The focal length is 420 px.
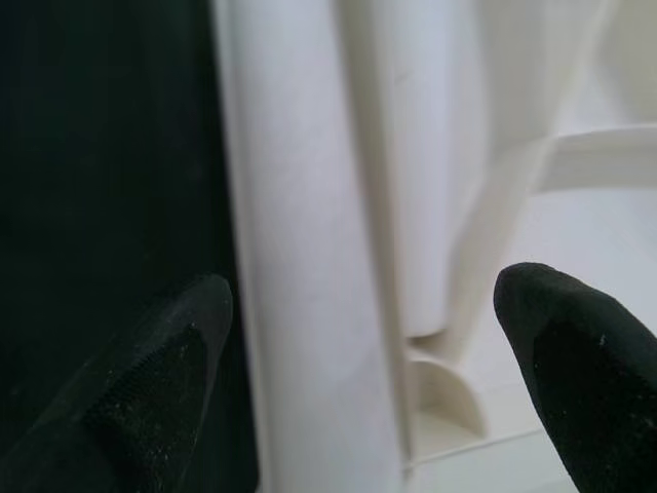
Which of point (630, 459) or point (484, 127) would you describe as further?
point (484, 127)

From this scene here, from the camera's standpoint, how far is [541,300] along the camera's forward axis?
0.079 metres

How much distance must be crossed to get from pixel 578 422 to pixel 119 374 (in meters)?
0.073

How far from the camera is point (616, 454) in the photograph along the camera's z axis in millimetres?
61

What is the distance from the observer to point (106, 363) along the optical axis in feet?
0.207

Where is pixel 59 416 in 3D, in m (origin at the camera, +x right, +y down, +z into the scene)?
(-0.036, 0.023, 0.056)

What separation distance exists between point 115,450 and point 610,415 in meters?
0.071

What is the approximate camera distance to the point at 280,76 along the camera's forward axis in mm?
106

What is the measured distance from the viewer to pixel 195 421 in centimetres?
7.8

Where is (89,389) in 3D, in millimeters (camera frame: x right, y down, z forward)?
(-34, 21, 59)

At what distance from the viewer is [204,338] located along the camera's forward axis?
0.267ft

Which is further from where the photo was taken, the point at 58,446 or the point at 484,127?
the point at 484,127

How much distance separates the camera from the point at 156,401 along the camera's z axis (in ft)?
0.216

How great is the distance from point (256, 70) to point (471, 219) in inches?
3.38

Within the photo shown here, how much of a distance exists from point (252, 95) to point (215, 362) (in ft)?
0.217

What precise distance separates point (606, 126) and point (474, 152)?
0.061m

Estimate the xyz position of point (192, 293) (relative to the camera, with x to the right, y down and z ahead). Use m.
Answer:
(-0.027, 0.010, 0.083)

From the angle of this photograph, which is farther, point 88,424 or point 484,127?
point 484,127

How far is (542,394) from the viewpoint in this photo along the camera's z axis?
8.1 cm

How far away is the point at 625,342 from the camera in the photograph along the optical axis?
62 millimetres

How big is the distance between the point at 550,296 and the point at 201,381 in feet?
0.221
